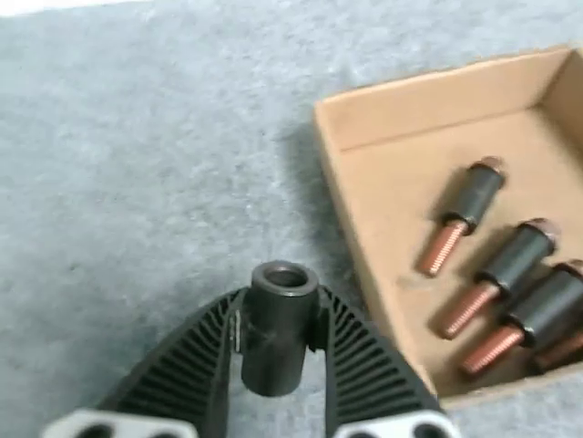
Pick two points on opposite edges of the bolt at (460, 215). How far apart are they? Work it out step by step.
Real span ~ 1.6 cm
Opposite edges: (448, 208), (477, 225)
Apparent span = sqrt((477 - 448)**2 + (225 - 208)**2) = 34 px
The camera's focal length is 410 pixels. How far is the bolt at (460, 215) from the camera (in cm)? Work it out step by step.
Distance from the camera = focal length * real span / apparent span = 410 * 1.6 / 34 = 19.3 cm
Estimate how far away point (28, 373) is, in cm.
18.7
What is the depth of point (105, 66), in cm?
31.5
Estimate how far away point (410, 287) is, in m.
0.195
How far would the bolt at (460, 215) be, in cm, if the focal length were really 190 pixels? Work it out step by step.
Distance from the camera = focal length * real span / apparent span = 190 * 1.6 / 34 = 8.9 cm
